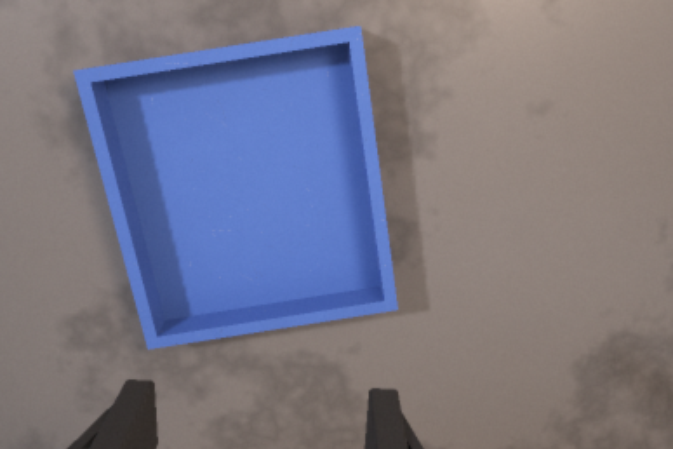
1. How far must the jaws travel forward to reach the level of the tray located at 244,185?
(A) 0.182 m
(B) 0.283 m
A
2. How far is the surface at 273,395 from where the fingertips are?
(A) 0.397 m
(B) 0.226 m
B
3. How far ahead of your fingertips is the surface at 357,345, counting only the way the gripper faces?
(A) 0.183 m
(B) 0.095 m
A
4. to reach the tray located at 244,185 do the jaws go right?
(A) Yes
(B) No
B
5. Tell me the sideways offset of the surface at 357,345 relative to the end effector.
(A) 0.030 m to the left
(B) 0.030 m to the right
B
